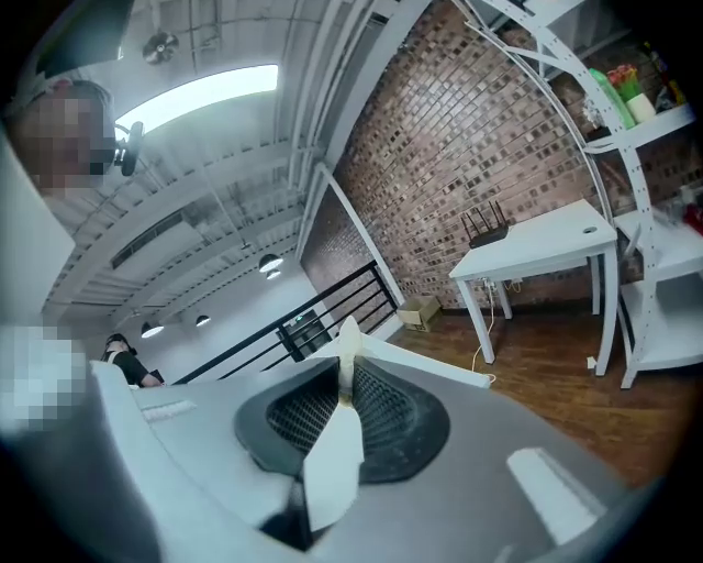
1. Tell me the distance between the camera and the spot at pixel (x=382, y=345). No need to be exact.
Maybe 2 feet.
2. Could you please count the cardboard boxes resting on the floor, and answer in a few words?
One cardboard box.
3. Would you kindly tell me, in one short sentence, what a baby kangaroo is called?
A baby kangaroo is called a joey.
4. What's the distance to the spot at pixel (x=394, y=162) from the camera position? No need to be exact.
Around 4 feet.
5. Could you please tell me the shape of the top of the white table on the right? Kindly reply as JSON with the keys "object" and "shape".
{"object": "white table top", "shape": "rectangular"}
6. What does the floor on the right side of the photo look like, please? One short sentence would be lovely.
The floor looks like brown wood.
